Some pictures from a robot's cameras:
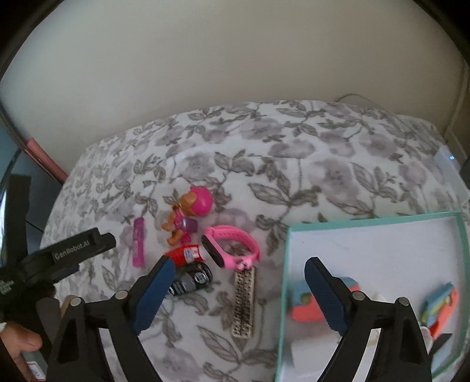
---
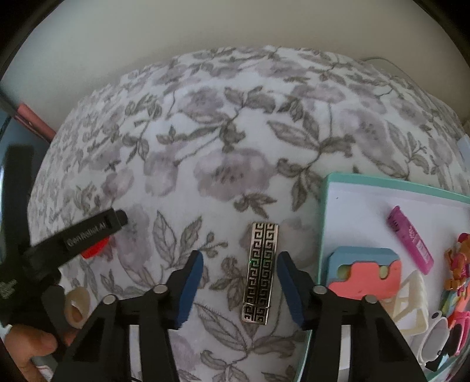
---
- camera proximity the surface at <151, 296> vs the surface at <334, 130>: the surface at <151, 296>
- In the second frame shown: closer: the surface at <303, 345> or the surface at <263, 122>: the surface at <303, 345>
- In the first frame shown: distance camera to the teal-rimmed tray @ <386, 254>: 6 inches
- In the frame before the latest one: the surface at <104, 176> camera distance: 15 inches
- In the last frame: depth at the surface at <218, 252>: 6 inches
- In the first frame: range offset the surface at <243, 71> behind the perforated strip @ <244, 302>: 6 inches
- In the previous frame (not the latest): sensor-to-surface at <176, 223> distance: 9 inches
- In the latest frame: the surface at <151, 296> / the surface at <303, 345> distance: 5 inches
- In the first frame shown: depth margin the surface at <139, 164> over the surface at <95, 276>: 4 inches
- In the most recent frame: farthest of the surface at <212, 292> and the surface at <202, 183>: the surface at <202, 183>
